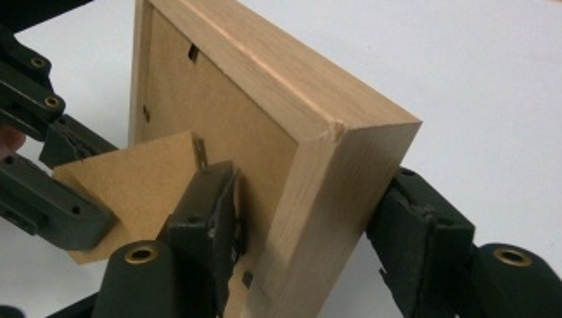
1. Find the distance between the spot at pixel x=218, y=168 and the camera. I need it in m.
Roughly 0.091 metres.
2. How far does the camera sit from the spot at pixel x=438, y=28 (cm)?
It's 30.0 centimetres away.
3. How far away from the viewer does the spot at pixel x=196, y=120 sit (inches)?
Looks like 4.4 inches.
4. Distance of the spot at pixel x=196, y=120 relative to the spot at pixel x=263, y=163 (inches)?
It's about 1.5 inches.
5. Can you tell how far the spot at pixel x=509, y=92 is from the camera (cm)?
Around 24.0 centimetres.
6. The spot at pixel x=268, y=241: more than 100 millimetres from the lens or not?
no
